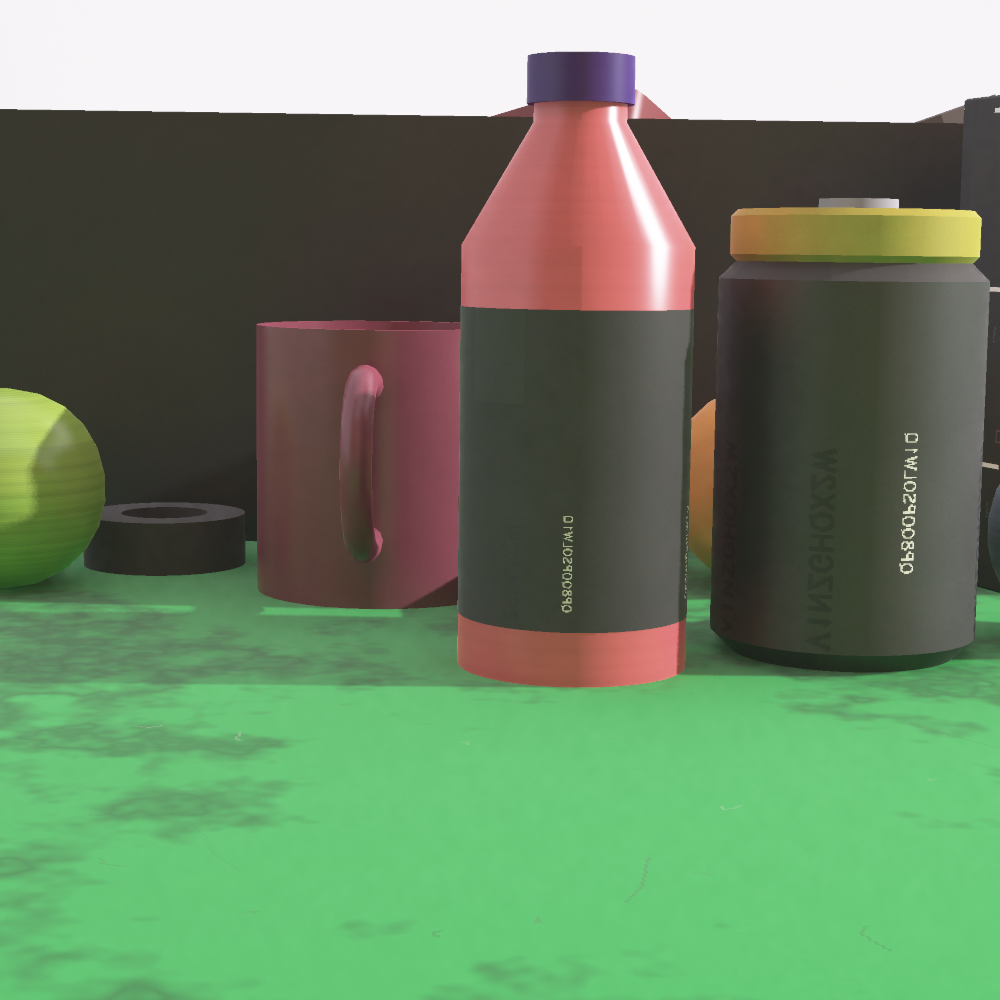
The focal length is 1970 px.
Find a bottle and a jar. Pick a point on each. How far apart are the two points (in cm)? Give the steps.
Bottle: pixel (575, 399), depth ≈ 52.5 cm
Jar: pixel (849, 437), depth ≈ 54.5 cm
Offset in the image plane ≈ 7.7 cm
Depth offset = 54.5 − 52.5 = 2.0 cm
Straight-line distance = √(offset in the image plane² + depth offset²) = √(7.7² + 2.0²) = 8.0 cm
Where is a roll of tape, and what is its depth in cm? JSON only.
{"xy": [167, 539], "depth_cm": 70.8}
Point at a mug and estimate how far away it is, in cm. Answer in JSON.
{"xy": [406, 463], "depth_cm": 64.4}
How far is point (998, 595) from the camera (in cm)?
69.0
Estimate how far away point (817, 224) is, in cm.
54.4
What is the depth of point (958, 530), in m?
0.559
